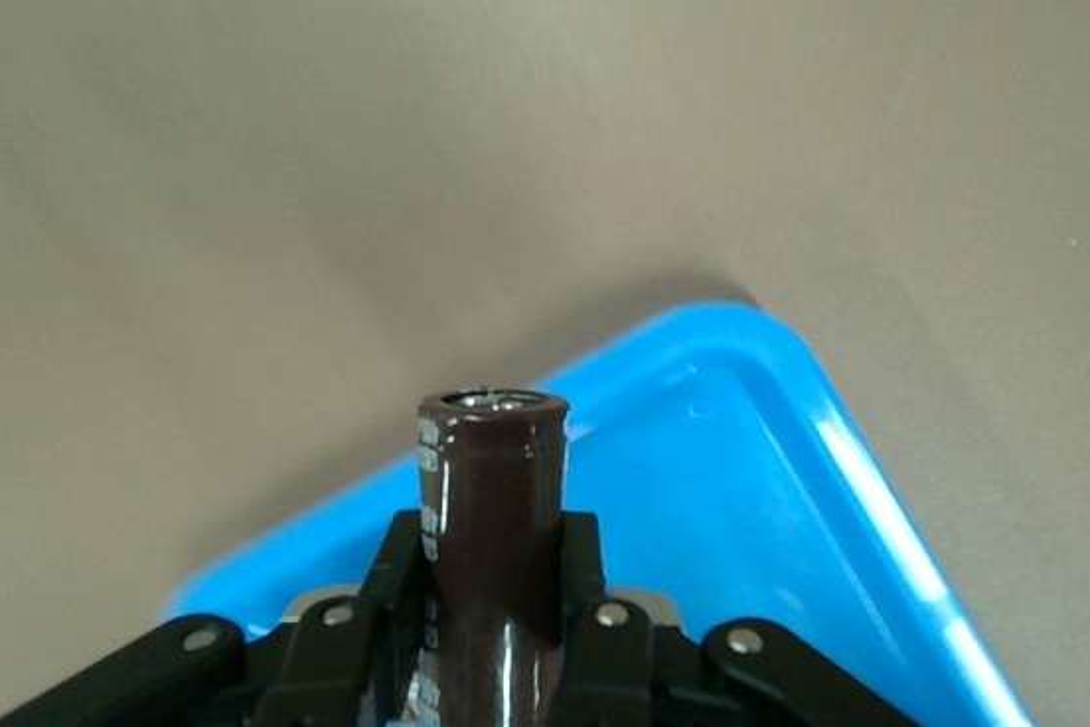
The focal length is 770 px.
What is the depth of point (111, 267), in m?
0.31
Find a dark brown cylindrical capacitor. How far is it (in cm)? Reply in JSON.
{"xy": [492, 443], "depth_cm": 13.7}
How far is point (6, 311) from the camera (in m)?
0.32
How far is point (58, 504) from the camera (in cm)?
31.8
